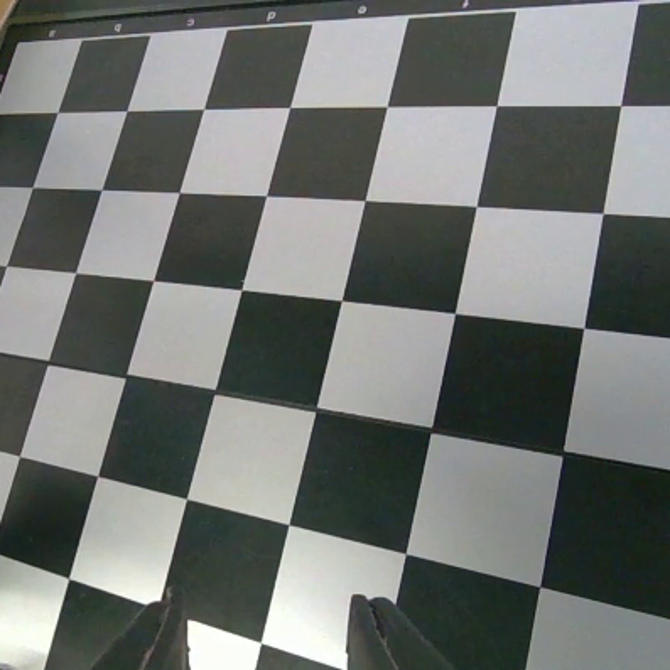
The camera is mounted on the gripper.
[request] How far must the arm move sideways so the gripper is aligned with the board seen at (390, 253), in cm?
[reply] right: 4 cm
[request] What's the forward offset of the board seen at (390, 253) from the fingertips along the tool axis, in cm?
[reply] 12 cm
[request] Homework: in the wrist camera image, how far above or below the gripper axis is the board seen at (390, 253), in cm?
[reply] up: 3 cm
